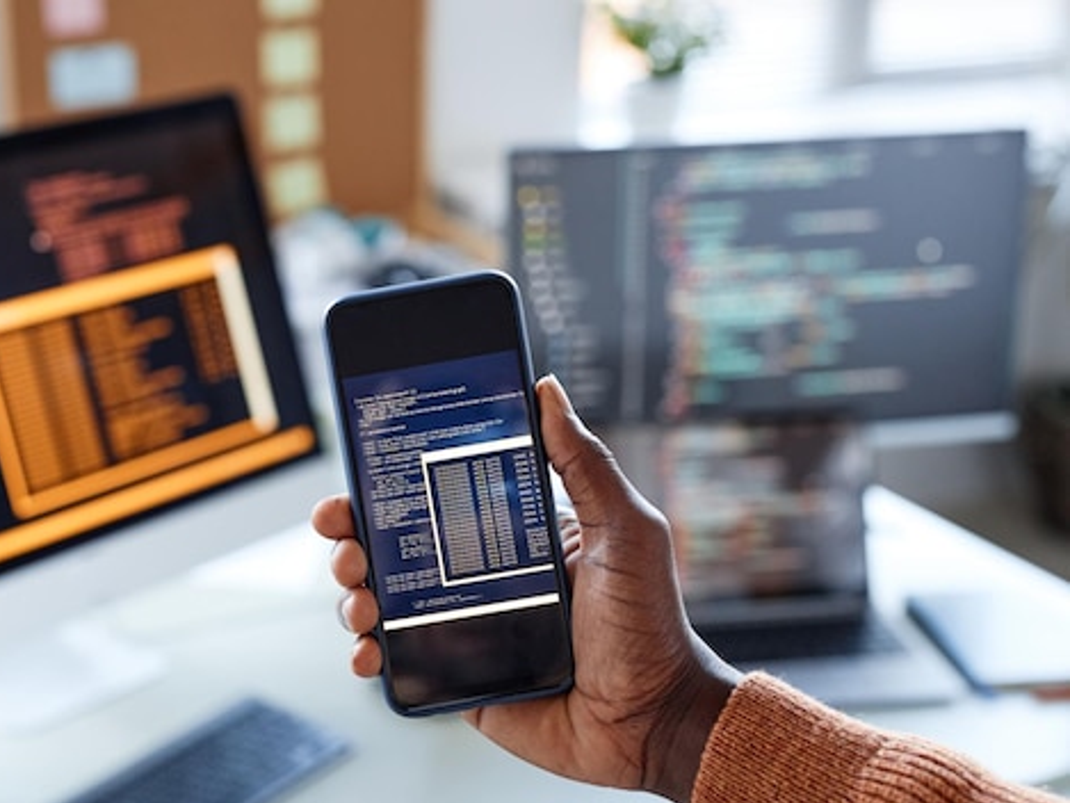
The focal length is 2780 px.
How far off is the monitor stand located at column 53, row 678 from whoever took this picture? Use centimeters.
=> 216 centimeters
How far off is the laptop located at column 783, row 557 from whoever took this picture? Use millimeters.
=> 2250 millimeters
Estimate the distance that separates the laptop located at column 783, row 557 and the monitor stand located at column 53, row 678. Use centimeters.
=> 59 centimeters
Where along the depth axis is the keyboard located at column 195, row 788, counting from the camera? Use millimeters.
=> 2002 millimeters
